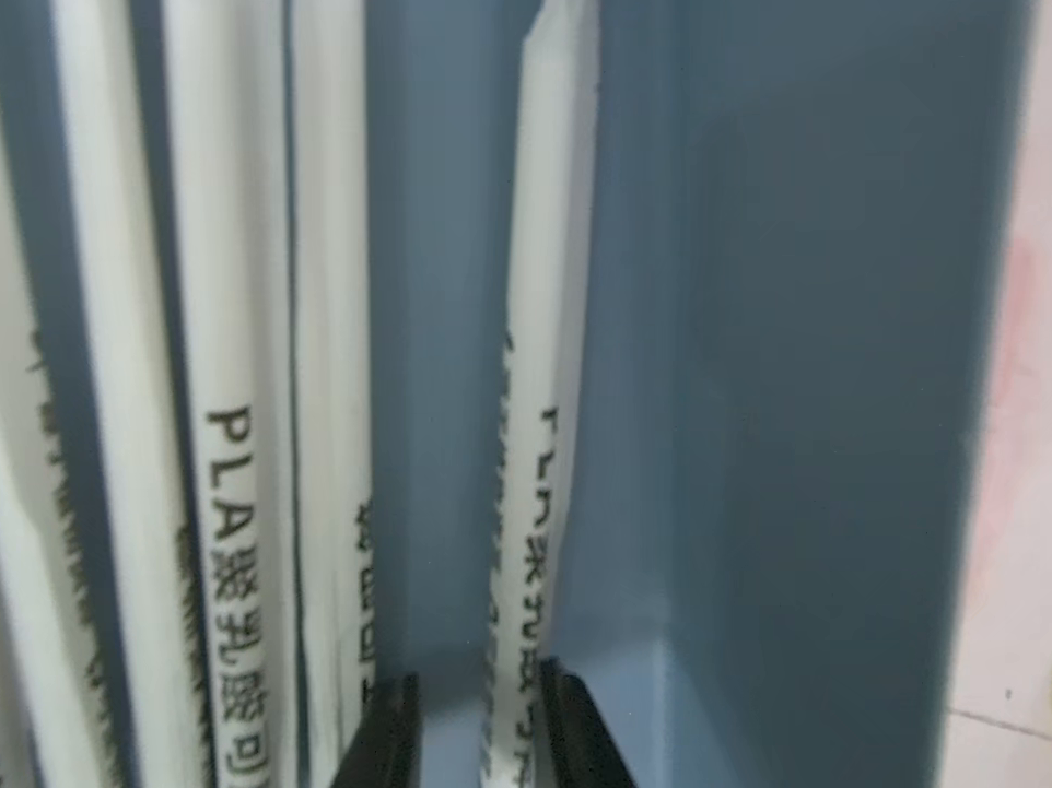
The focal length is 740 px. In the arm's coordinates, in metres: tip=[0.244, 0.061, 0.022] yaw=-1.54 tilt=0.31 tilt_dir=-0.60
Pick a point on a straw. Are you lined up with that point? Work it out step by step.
Straw: pixel (553, 173)
Spot straight below the gripper: (462, 681)
Offset right in the picture ≈ 0.009 m
Offset up in the picture ≈ 0.066 m
Picture right, in the arm's axes = (cos(yaw), sin(yaw)) = (cos(-1.54), sin(-1.54)) = (0.031, -1.000)
Picture up, in the arm's axes = (-sin(yaw), cos(yaw)) = (1.000, 0.031)
Move = offset right × picture right + offset up × picture up = 0.009 × (0.031, -1.000) + 0.066 × (1.000, 0.031) = (0.066, -0.007) m
New position = tip + move = (0.244, 0.061) + (0.066, -0.007) = (0.310, 0.054) m
Distance to move = √(0.066² + (-0.007)²) = 0.066 m
Lined up (within 0.02 m)? 0.066 ≥ 0.02, so no
